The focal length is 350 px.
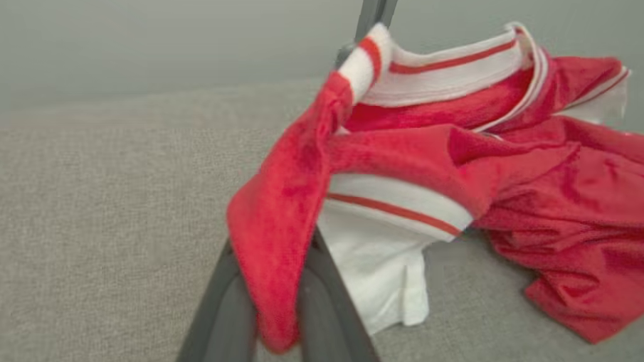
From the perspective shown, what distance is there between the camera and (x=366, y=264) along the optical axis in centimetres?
15.8

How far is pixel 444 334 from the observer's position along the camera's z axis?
18.4cm

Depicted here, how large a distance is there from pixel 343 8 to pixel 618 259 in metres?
0.51

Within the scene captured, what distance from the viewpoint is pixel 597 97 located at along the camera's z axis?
0.21m

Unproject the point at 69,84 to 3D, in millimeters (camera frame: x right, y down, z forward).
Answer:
(-397, -152, 503)

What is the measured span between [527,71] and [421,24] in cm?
53.3

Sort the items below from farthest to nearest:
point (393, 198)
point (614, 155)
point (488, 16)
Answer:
point (488, 16)
point (614, 155)
point (393, 198)

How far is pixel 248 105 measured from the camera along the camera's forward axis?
0.29m

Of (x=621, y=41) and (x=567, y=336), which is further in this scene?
(x=621, y=41)

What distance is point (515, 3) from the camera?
0.67 metres

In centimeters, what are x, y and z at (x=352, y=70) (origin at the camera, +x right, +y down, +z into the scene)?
(0.8, -2.9, 9.2)

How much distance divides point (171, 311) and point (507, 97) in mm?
197

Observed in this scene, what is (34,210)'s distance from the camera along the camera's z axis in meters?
0.20

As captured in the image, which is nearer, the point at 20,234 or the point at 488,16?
the point at 20,234

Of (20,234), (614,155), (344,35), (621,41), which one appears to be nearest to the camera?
(20,234)

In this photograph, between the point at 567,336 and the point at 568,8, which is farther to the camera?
the point at 568,8

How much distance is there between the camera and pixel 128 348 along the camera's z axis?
0.515ft

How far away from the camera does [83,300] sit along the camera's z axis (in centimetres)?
16.7

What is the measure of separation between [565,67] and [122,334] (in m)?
0.27

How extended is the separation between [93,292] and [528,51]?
0.25 metres

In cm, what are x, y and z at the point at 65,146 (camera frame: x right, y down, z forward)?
(-18.9, -2.5, 23.7)

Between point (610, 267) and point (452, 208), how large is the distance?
11.2cm

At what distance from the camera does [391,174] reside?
0.14 meters
